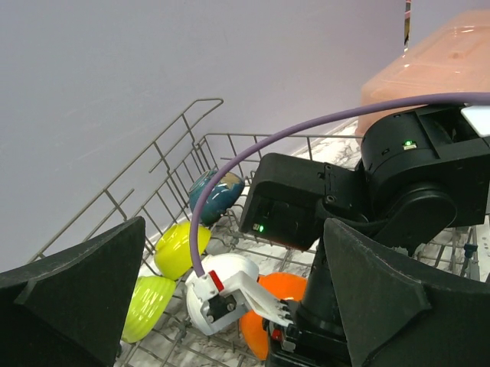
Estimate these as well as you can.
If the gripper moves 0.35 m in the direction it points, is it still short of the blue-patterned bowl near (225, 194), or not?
No
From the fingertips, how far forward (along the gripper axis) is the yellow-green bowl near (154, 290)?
0.085 m
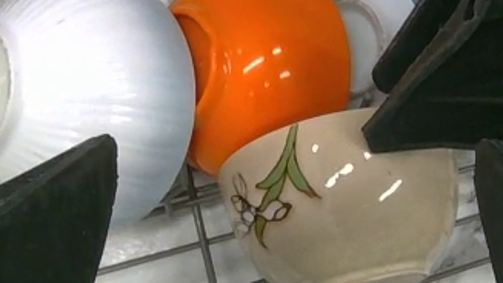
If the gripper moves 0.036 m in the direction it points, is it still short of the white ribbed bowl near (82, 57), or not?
Yes
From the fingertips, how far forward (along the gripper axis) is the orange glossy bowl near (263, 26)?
0.108 m
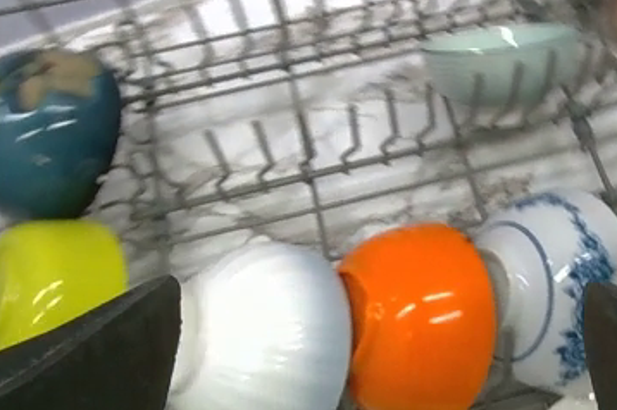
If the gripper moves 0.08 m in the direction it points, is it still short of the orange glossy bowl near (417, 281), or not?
Yes
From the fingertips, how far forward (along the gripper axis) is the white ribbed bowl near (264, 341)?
0.076 m
